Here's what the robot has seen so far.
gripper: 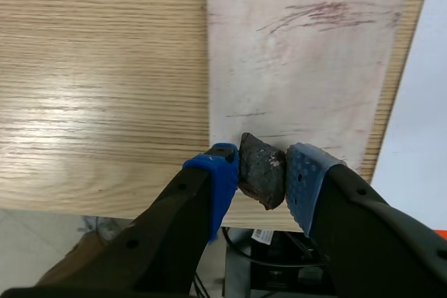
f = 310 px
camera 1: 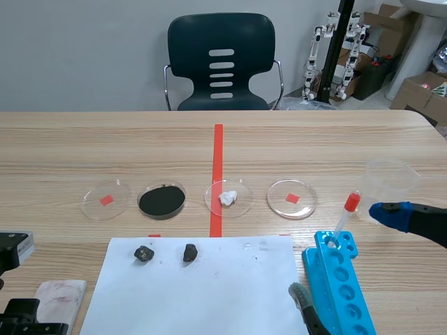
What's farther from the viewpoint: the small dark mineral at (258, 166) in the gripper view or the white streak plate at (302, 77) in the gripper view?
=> The small dark mineral.
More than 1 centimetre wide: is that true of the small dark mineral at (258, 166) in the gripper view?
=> Yes.
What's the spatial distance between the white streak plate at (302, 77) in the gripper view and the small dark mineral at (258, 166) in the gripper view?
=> 5.0 centimetres.
